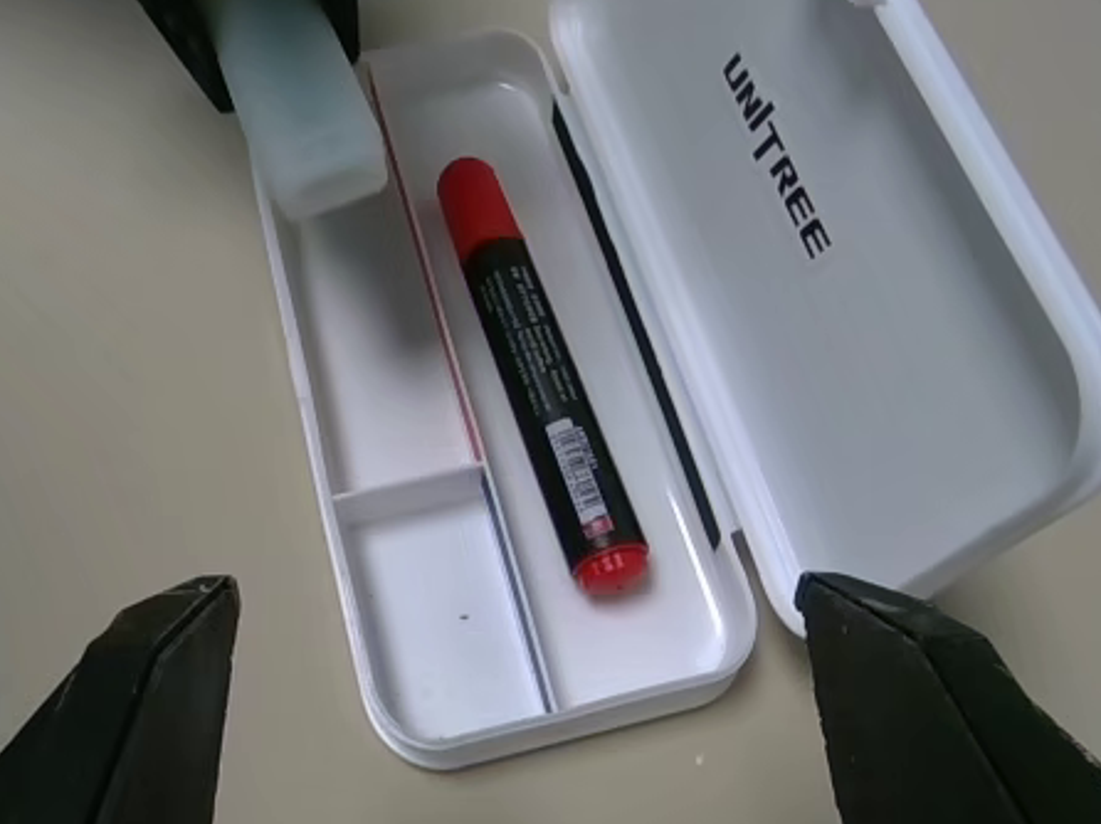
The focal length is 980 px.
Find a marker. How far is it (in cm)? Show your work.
Pixel: (576, 474)
Edge pixels: (506, 389), (572, 363)
Apparent span = sqrt((572 - 506)^2 + (389 - 363)^2) = 71 px
True span: about 1.7 cm
Depth = focal length * true span / apparent span = 980 * 1.7 / 71 = 23.5 cm
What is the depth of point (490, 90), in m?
0.282
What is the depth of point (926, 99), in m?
0.158
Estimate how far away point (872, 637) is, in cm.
10.3
